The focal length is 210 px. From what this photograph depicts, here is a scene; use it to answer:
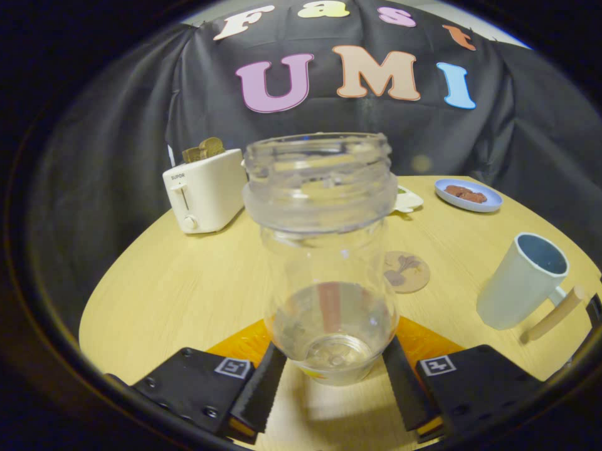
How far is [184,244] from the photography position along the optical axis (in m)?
0.386

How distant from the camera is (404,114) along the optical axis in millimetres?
608

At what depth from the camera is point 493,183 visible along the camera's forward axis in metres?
0.666

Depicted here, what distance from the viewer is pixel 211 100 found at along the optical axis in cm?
61.3

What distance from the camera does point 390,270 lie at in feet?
0.804

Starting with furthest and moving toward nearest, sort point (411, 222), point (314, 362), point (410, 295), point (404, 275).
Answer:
point (411, 222) → point (404, 275) → point (410, 295) → point (314, 362)

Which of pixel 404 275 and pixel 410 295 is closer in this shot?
pixel 410 295

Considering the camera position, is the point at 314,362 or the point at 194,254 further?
the point at 194,254

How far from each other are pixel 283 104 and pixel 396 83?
17.49 inches

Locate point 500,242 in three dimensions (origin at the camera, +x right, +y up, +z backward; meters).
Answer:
(0.358, -0.032, -0.239)

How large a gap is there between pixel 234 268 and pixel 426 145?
0.826 metres

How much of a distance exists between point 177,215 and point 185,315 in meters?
0.253

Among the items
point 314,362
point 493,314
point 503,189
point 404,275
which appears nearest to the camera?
point 314,362

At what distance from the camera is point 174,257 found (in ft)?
1.144

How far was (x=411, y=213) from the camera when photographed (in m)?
0.378

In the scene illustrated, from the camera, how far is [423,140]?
0.647 m

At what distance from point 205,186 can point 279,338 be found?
346 mm

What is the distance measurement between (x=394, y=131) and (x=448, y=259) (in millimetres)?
638

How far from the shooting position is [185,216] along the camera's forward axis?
0.381 meters

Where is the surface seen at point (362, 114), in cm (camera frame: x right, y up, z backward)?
(20.5, 47.6, -63.3)

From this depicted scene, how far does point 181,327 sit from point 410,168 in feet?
2.909

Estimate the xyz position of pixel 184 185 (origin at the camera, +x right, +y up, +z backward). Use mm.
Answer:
(-225, 86, -337)

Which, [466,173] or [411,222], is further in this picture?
[466,173]
